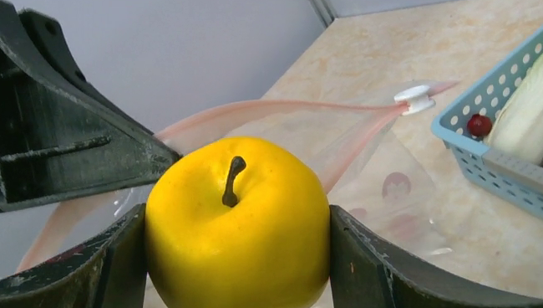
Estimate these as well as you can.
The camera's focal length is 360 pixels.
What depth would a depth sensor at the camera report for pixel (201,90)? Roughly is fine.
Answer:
31 inches
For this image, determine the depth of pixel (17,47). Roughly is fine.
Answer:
6 inches
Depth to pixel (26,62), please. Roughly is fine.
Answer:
6 inches
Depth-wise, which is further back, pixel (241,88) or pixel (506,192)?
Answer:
pixel (241,88)
